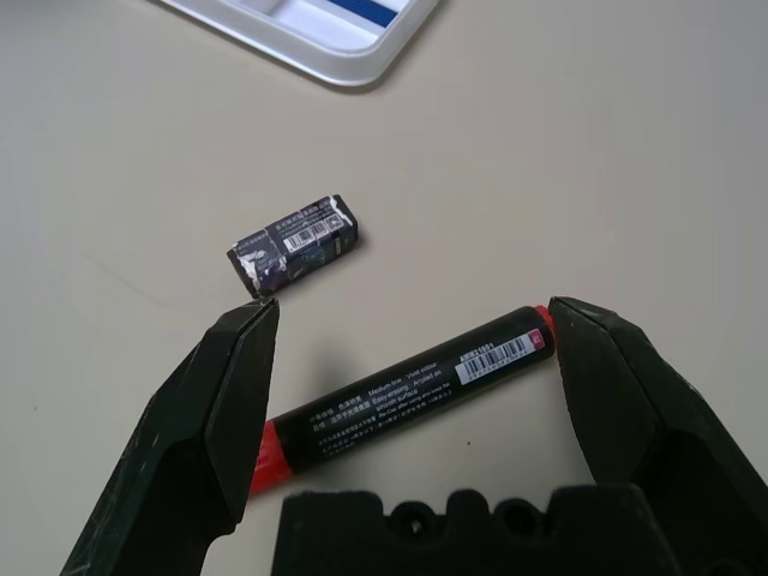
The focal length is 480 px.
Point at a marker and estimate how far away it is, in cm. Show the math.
Pixel: (303, 438)
Opposite edges: (384, 369), (408, 423)
Apparent size = sqrt((408 - 384)**2 + (423 - 369)**2) = 59 px
Actual size ~ 1.7 cm
Depth = focal length * actual size / apparent size = 480 * 1.7 / 59 = 13.8 cm
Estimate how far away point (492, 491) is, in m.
0.139
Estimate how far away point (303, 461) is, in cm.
13.4
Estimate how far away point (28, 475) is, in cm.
13.3
